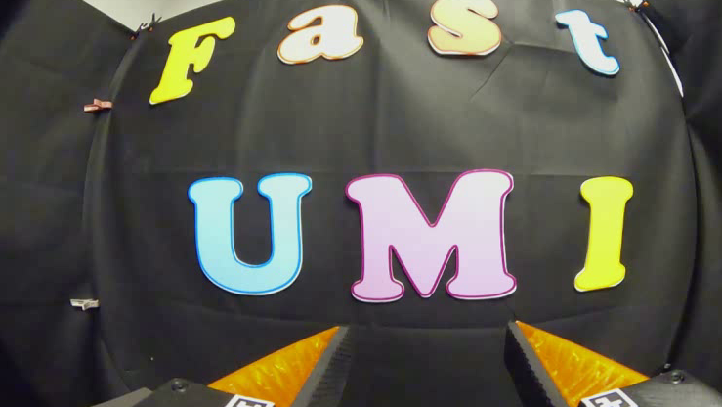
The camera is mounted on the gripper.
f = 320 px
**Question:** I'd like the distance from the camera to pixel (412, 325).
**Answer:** Measured from the camera, pixel (412, 325) is 52.3 cm away.

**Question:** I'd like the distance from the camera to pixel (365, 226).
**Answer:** Measured from the camera, pixel (365, 226) is 54.7 cm away.

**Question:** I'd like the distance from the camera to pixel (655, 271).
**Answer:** Measured from the camera, pixel (655, 271) is 44.5 cm away.

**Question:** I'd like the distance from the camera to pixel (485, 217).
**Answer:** Measured from the camera, pixel (485, 217) is 51.7 cm away.

